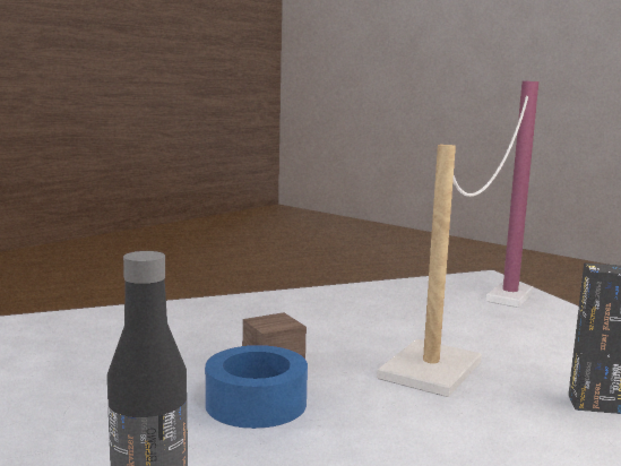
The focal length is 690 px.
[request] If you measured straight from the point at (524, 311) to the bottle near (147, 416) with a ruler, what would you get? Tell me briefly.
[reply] Around 78.4 cm.
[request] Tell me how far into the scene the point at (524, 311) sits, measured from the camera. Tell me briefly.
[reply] Depth: 113.7 cm.
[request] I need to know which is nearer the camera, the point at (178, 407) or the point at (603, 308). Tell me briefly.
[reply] Looks like the point at (178, 407).
